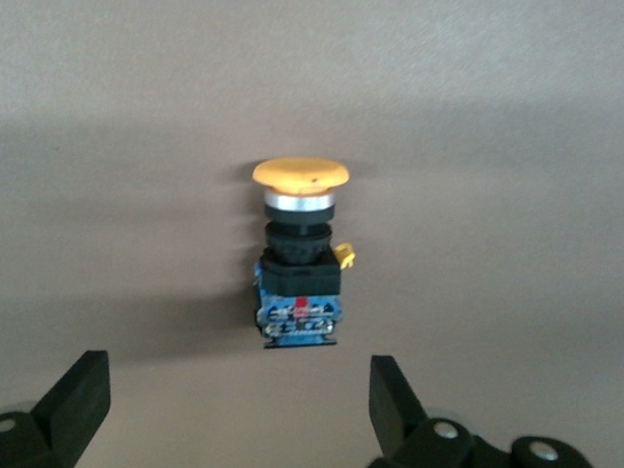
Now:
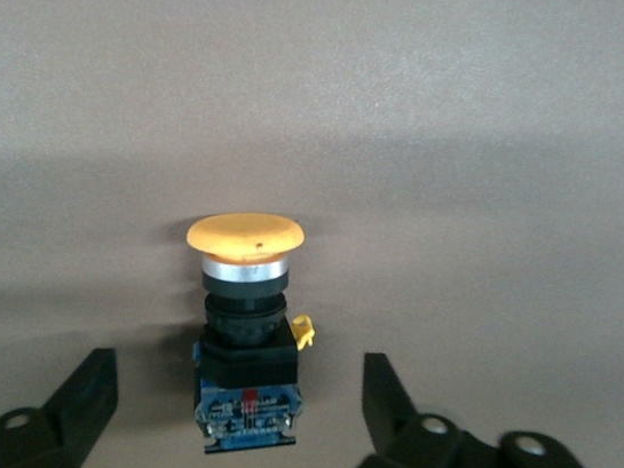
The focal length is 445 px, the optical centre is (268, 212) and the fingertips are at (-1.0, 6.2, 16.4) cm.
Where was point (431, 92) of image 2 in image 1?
[462, 54]
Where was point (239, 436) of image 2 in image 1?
[292, 336]
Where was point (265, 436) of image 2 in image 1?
[312, 337]
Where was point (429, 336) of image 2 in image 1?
[451, 267]
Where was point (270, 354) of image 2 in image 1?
[319, 270]
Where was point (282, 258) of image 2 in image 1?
[331, 192]
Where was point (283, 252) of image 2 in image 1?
[332, 187]
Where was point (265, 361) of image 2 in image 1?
[314, 276]
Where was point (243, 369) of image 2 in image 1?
[296, 282]
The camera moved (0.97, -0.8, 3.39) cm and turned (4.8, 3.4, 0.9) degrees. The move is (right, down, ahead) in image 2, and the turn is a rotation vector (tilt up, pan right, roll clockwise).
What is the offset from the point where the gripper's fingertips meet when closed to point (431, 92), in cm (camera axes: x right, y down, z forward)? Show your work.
Match in image 1: (462, 54)
Lens distortion: small
Corrected for the turn = (462, 54) rotated by (-4.8, -3.4, -0.9) degrees = (425, 95)
Parallax in x = 425 - 431 = -6 px, too small to triangulate
Depth by eye ≈ 16.8 cm
Right of the camera = (x - centre x) * depth / focal length = (431 - 268) * 16.8 / 445 = 6.2 cm
Down from the camera = (y - centre y) * depth / focal length = (92 - 212) * 16.8 / 445 = -4.5 cm
From the fingertips = (right, down, depth) - fingertips = (6.2, -4.5, 16.8) - (-1.0, 6.2, 16.4) = (7.2, -10.7, 0.4) cm
Between the fingers? no
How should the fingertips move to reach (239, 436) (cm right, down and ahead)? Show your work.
Match in image 1: (292, 336)
Lens distortion: small
Corrected for the turn = (292, 336) rotated by (-4.8, -3.4, -0.9) degrees = (268, 377)
Parallax in y = 377 - 436 = -59 px
Pixels from centre = 377 - 212 = 165 px
Depth = (focal length * move down - pixels from centre * move ahead) / parallax = (445 * (-0.8) - 165 * 3.39) / (-59) = (-356 - 559.35) / (-59) = -915.35 / (-59) = 15.5 cm
Right of the camera = (x - centre x) * depth / focal length = (239 - 268) * 15.5 / 445 = -1.0 cm
Down from the camera = (y - centre y) * depth / focal length = (436 - 212) * 15.5 / 445 = 7.8 cm
From the fingertips = (right, down, depth) - fingertips = (-1.0, 7.8, 15.5) - (-1.0, 6.2, 16.4) = (0.0, 1.6, -0.9) cm
Between the fingers? maybe
